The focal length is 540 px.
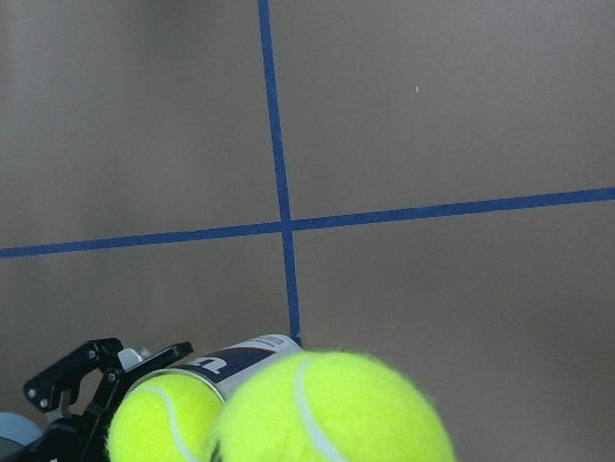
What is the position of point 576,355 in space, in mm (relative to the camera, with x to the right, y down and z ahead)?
(220, 102, 449)

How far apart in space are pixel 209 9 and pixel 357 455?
50.4 centimetres

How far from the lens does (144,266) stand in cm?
54.0

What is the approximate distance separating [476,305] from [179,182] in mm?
303

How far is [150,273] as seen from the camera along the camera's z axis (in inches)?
21.21

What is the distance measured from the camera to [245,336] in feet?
1.690

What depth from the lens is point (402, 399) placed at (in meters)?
0.124

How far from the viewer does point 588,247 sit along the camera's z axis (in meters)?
0.448

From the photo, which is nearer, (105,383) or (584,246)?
(105,383)

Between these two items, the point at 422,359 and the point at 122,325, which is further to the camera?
the point at 122,325

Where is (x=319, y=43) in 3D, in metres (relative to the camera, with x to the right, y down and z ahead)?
(0.011, -0.175, 0.501)

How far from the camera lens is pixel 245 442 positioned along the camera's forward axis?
12.0cm

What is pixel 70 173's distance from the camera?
0.561m

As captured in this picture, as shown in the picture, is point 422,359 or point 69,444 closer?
point 69,444

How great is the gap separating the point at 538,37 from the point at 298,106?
0.212 metres

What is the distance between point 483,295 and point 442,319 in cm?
4.0

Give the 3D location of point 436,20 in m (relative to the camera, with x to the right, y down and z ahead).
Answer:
(0.113, -0.185, 0.477)

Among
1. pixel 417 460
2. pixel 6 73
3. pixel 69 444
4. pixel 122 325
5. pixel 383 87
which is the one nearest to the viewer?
pixel 417 460

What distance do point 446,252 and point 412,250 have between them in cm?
2.9

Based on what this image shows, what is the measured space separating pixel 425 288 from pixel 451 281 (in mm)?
23

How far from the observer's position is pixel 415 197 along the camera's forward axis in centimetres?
48.0

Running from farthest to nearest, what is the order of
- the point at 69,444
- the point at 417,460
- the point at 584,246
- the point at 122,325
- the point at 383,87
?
the point at 122,325, the point at 383,87, the point at 584,246, the point at 69,444, the point at 417,460

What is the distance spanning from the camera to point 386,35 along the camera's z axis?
19.17 inches
